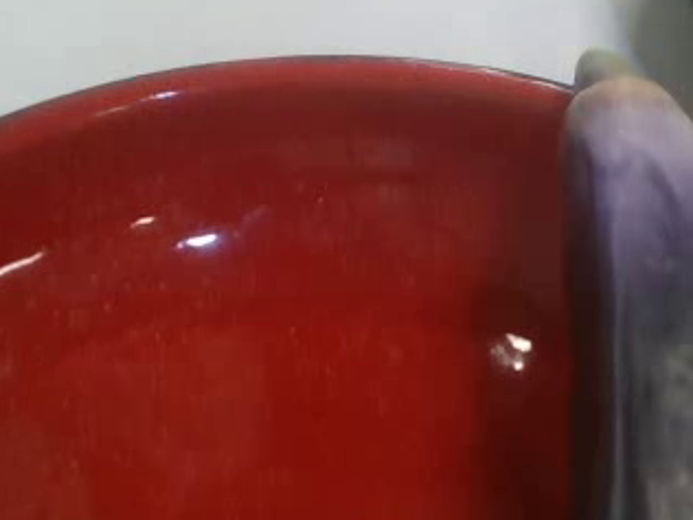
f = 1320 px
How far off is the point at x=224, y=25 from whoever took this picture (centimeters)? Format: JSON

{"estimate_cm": 34.8}

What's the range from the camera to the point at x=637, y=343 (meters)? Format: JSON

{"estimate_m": 0.210}

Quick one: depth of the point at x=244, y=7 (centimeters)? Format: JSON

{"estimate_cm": 35.3}

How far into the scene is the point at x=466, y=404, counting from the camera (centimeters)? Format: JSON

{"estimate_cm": 26.3}

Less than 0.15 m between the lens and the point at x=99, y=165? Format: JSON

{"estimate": false}

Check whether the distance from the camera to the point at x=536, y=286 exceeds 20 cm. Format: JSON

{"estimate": true}

